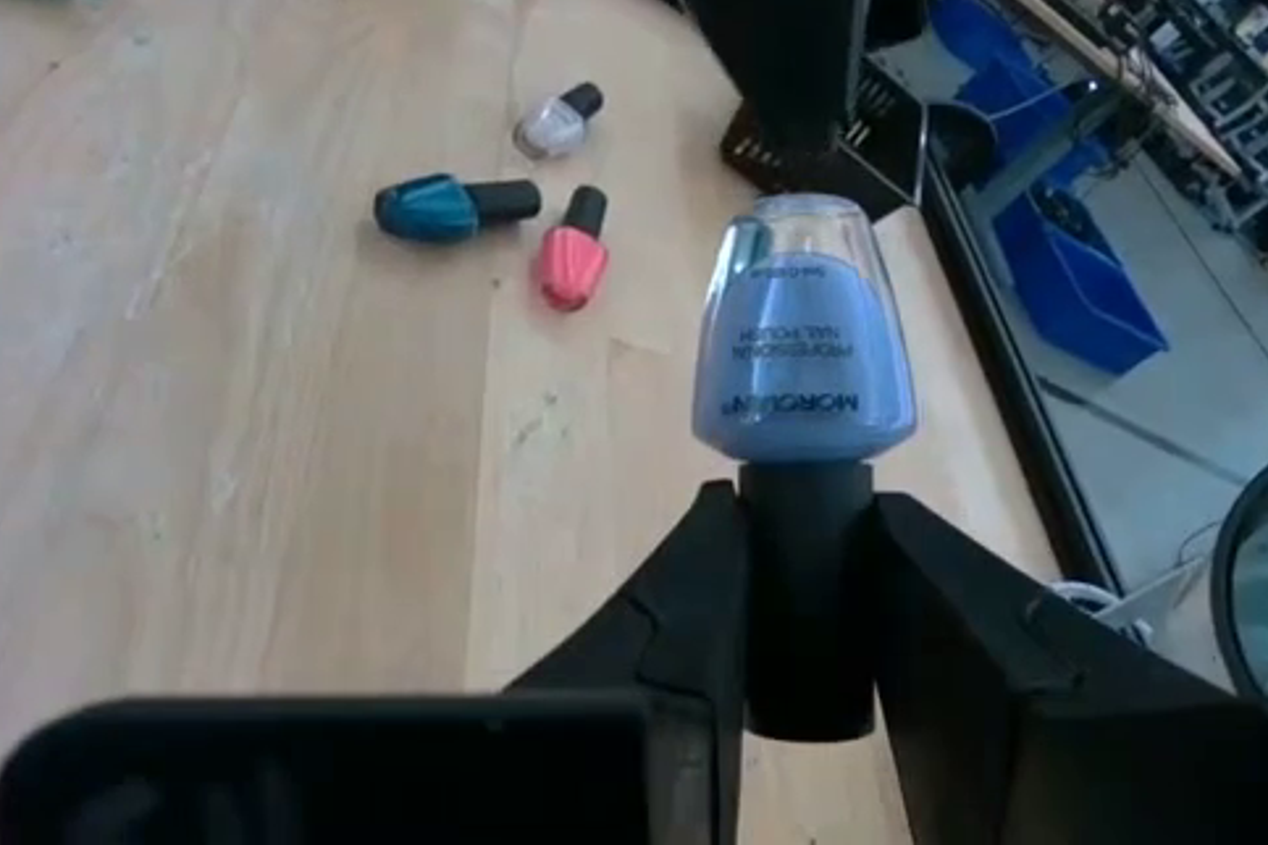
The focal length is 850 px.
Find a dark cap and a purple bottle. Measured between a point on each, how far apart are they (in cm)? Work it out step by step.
Dark cap: at (505, 200), depth ≈ 31.0 cm
Purple bottle: at (802, 376), depth ≈ 9.3 cm
Gap across the image ≈ 10.8 cm
Depth gap = 31.0 - 9.3 = 21.7 cm
Total distance = √(gap across the image² + depth gap²) = √(10.8² + 21.7²) = 24.2 cm
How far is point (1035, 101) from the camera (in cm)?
302.7
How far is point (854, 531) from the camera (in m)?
0.095
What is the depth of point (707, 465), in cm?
31.3
